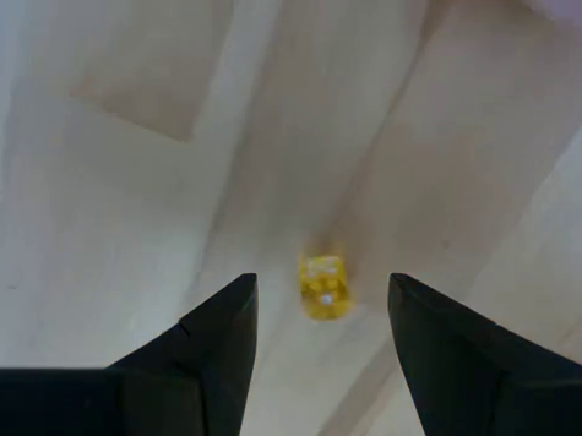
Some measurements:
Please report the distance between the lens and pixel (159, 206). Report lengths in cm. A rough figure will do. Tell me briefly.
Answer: Roughly 12 cm.
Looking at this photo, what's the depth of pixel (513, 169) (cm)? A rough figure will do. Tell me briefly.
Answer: It's about 12 cm away.
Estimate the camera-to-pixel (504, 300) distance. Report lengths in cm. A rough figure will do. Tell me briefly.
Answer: 13 cm.
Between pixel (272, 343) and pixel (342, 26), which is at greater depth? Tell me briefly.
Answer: Pixel (272, 343) is the farther one.
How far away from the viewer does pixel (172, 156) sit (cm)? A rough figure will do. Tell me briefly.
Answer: Approximately 12 cm.
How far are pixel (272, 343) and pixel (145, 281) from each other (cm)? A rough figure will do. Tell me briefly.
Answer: Best guess: 5 cm.
